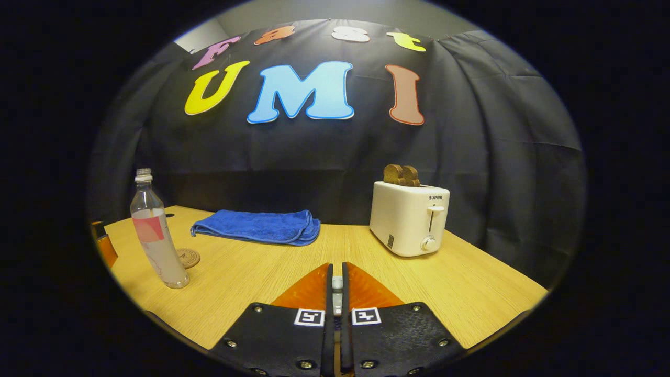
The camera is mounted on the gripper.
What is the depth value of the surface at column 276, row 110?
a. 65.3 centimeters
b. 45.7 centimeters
b
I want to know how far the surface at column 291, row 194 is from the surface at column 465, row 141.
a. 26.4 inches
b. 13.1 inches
a
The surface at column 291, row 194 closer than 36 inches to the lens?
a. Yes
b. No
a
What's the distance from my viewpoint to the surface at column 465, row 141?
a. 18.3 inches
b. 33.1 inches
a
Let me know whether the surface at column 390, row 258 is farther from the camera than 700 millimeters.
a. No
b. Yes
a
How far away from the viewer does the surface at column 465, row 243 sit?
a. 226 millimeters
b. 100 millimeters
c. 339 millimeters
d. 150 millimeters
c
